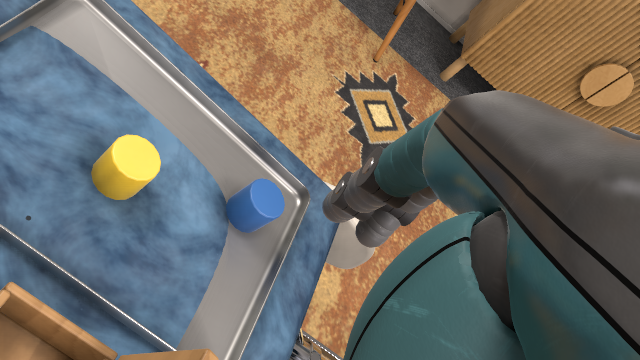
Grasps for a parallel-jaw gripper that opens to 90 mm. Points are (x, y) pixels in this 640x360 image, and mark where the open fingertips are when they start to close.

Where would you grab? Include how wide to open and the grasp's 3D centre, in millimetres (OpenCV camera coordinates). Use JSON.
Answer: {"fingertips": [[230, 182], [265, 238]], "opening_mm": 62, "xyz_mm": [-67, 29, 502]}

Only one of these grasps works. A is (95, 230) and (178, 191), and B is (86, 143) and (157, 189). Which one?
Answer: B

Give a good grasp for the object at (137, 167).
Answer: [[89, 145], [148, 200]]

